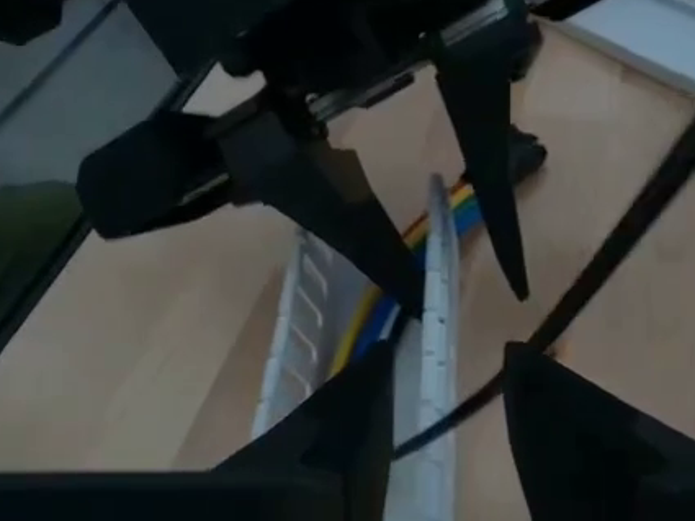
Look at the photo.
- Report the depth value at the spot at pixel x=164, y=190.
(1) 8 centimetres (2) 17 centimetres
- 2
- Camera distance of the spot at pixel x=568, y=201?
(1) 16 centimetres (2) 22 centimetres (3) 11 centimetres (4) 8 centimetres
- 2
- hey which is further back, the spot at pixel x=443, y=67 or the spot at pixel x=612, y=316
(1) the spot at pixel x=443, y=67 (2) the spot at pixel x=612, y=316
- 2
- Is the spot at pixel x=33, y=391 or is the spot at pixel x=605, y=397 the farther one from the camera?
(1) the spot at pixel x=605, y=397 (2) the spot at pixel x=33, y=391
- 2
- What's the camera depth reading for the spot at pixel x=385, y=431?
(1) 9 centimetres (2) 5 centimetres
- 1
